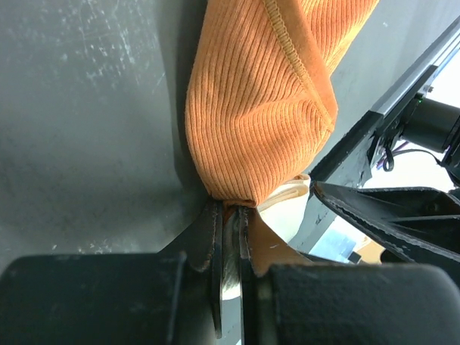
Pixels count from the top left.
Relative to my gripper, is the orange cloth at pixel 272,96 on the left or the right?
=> right
